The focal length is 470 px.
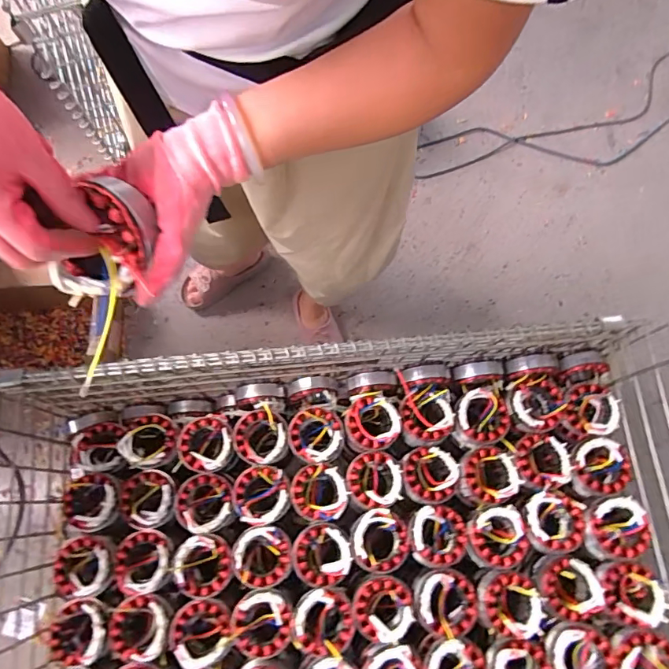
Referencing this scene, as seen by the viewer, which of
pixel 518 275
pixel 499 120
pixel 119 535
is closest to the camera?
pixel 119 535

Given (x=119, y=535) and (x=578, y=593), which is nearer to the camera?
(x=578, y=593)

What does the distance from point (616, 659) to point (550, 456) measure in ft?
0.920

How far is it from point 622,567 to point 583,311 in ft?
2.246

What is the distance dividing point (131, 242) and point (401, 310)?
3.140ft

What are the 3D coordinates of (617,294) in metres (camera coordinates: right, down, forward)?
(0.728, -0.102, 1.210)

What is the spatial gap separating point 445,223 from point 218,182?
1048 millimetres

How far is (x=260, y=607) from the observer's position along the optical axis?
722mm

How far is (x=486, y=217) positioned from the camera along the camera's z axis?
51.43 inches

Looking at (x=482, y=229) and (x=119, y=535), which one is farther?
(x=482, y=229)

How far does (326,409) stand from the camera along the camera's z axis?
79.2cm

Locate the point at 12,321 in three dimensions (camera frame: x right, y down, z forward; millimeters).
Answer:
(-823, -33, 1201)

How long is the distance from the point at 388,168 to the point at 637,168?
3.612 ft

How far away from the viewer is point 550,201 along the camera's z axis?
1.340m

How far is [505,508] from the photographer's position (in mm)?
714

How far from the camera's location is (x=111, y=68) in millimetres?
414

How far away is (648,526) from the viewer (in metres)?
0.687

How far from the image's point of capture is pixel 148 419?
771 mm

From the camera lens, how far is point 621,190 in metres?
1.350

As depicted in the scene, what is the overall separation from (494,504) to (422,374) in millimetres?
227

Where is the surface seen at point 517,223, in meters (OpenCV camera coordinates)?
(0.508, -0.309, 1.306)

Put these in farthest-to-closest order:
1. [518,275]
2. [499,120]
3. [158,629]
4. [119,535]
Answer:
[499,120]
[518,275]
[119,535]
[158,629]

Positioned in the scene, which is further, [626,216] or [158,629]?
[626,216]
